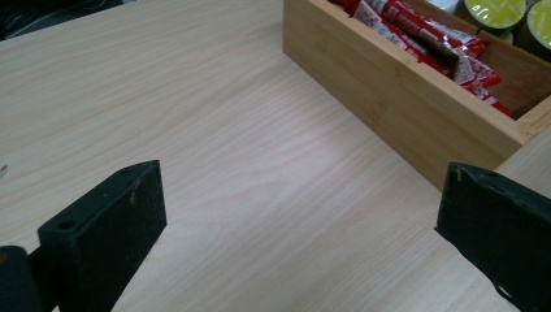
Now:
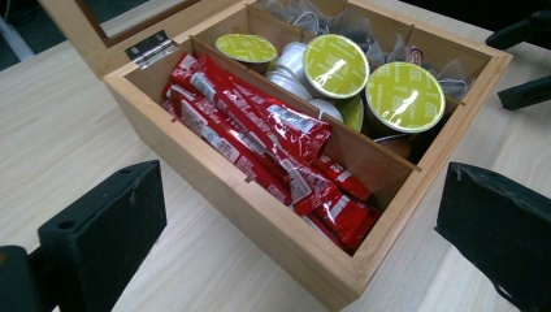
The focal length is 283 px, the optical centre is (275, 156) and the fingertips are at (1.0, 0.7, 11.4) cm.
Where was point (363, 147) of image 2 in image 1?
[517, 62]
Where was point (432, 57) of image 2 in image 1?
out of view
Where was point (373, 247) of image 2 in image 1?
[535, 118]
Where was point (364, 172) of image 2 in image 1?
[505, 91]
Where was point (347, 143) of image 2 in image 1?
[498, 60]
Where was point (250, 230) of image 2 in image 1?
[391, 122]
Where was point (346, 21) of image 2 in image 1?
out of view
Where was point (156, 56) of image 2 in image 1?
out of view
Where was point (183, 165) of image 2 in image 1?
[340, 63]
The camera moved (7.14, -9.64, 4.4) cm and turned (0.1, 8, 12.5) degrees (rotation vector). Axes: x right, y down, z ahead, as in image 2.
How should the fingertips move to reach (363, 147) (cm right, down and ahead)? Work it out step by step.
In image 1: (517, 62)
Lens distortion: small
Without the rotation = (517, 62) rotated by (-0.1, -8, -12.5) degrees = (433, 30)
Parallax in y = 30 − 147 = -117 px
Pixels from centre = 30 − 156 = -126 px
Depth = (focal length × move down − pixels from centre × move ahead) ÷ parallax = (283 × (-9.64) − (-126) × 4.4) ÷ (-117) = (-2728.12 − (-554.4)) ÷ (-117) = -2173.72 ÷ (-117) = 18.6 cm
Right of the camera = (x − centre x) × depth ÷ focal length = (363 − 275) × 18.6 ÷ 283 = 5.8 cm
Down from the camera = (y − centre y) × depth ÷ focal length = (147 − 156) × 18.6 ÷ 283 = -0.6 cm
Offset = (right, down, depth) − fingertips = (5.8, -0.6, 18.6) − (1.0, 0.7, 11.4) = (4.8, -1.3, 7.2) cm
Between the fingers? no
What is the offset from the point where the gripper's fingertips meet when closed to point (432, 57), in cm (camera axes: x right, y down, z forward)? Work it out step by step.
In image 1: out of view, so can't triangulate
Depth ≈ 25.4 cm
Right of the camera = (x − centre x) × depth ÷ focal length = (432 − 275) × 25.4 ÷ 283 = 14.1 cm
Down from the camera = (y − centre y) × depth ÷ focal length = (57 − 156) × 25.4 ÷ 283 = -8.9 cm
Offset = (right, down, depth) − fingertips = (14.1, -8.9, 25.4) − (1.0, 0.7, 11.4) = (13.1, -9.6, 14.0) cm
Between the fingers? no
